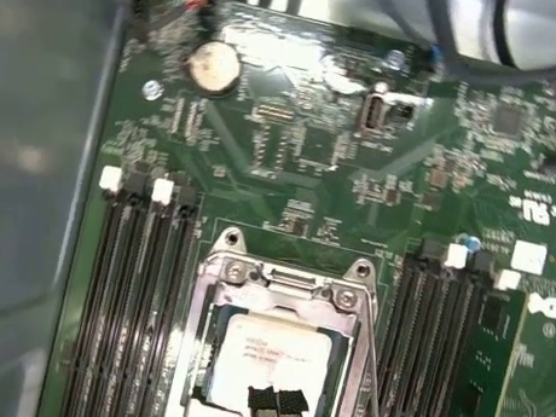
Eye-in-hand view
Operator: How much jaw opening does the round coin cell battery require (mm)? Leave out the unit.
Robot: 21
Operator: how far away is the cpu from the camera in this shot
Give it in mm. Leave out the unit.
Robot: 194
Operator: From this vantage point, how far off is the round coin cell battery (mm)? Leave out the unit.
Robot: 193
Operator: What distance separates the green motherboard at pixel (323, 149) from the cpu at pixel (262, 348) (mm)? Leave out the unit.
Robot: 86
